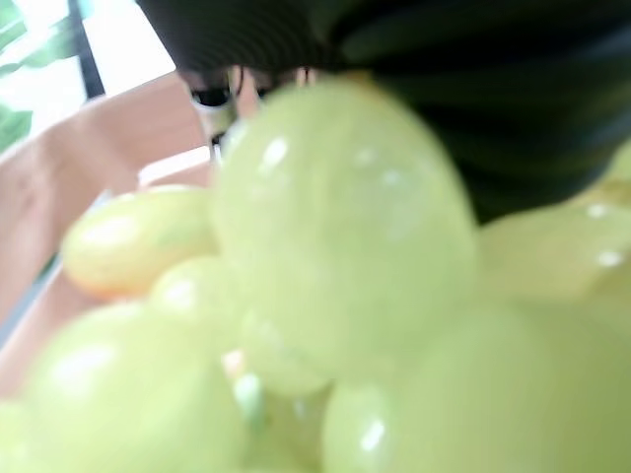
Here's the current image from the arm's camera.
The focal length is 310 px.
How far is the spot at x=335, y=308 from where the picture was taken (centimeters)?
approx. 6.2 centimeters
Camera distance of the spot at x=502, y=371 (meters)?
approx. 0.058 meters
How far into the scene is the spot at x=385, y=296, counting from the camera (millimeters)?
approx. 61 millimeters
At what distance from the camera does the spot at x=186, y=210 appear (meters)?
approx. 0.087 meters
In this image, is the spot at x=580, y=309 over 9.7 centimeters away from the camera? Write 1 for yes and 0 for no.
0
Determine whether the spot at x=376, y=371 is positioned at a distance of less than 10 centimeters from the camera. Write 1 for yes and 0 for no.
1
